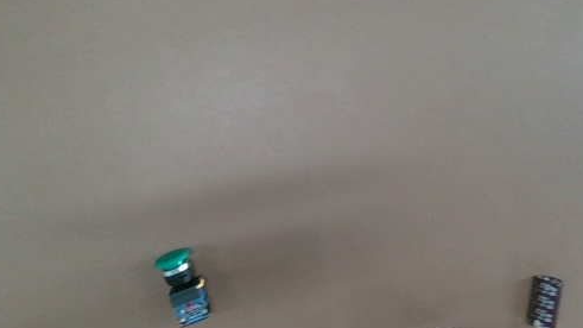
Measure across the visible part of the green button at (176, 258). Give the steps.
Real span ≈ 3.8 cm
Edge pixels: (156, 267), (190, 253)
Span in the image = √((190 − 156)² + (267 − 253)²) = 37 px
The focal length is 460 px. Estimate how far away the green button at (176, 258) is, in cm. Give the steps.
Distance from the camera = focal length × real span ÷ span in the image = 460 × 3.8 ÷ 37 = 47.2 cm
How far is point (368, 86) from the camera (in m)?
0.519
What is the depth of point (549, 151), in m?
0.553
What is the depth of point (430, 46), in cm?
52.2
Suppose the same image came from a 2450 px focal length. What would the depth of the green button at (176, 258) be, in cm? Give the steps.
Distance from the camera = focal length × real span ÷ span in the image = 2450 × 3.8 ÷ 37 = 251.6 cm
